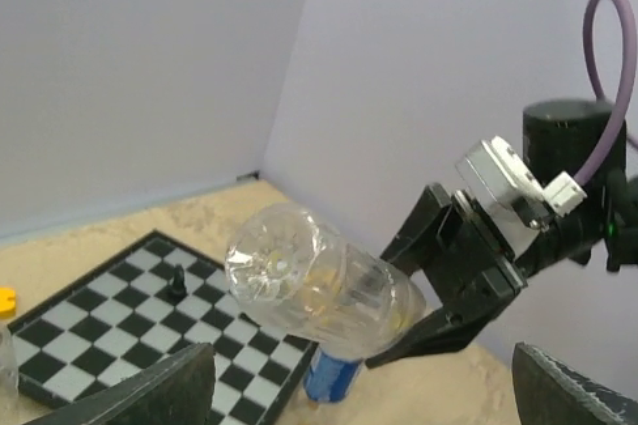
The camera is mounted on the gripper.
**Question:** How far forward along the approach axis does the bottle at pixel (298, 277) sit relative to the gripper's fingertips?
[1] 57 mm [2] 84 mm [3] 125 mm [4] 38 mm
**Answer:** 2

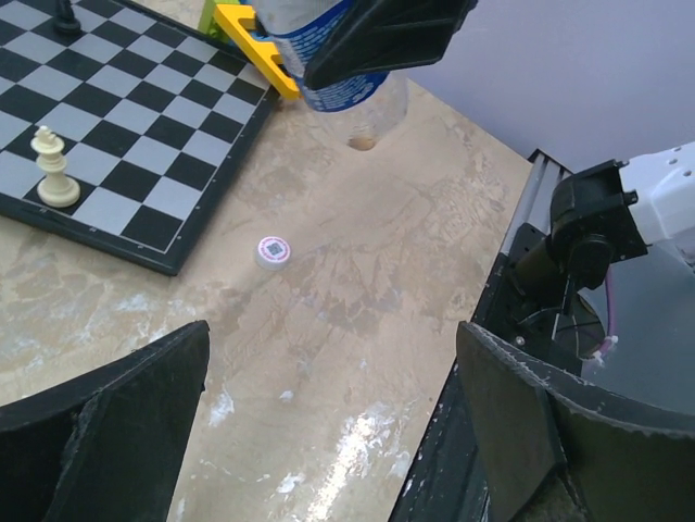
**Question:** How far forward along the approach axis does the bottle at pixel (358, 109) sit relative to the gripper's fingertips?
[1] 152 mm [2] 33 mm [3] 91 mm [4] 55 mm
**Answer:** 1

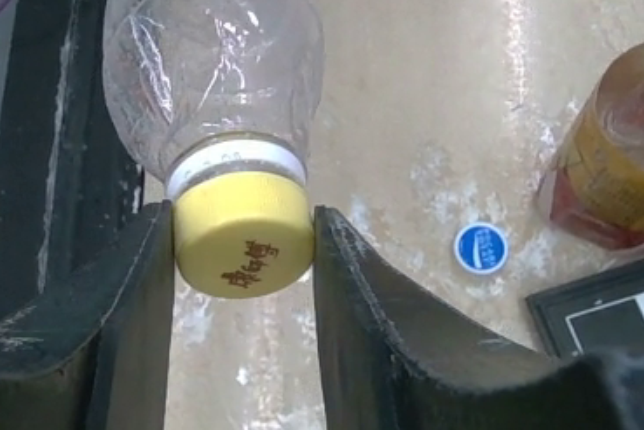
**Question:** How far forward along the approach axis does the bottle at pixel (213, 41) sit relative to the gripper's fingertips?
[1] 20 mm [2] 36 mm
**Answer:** 2

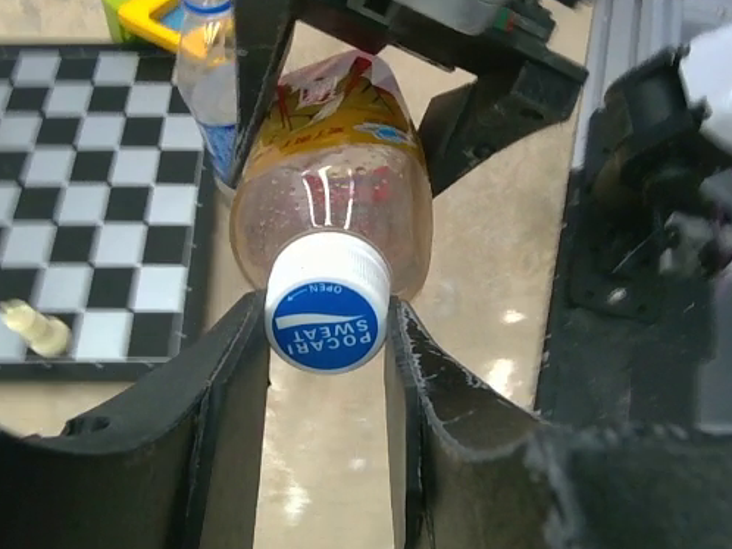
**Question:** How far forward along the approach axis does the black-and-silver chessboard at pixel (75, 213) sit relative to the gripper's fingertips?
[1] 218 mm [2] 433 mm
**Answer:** 1

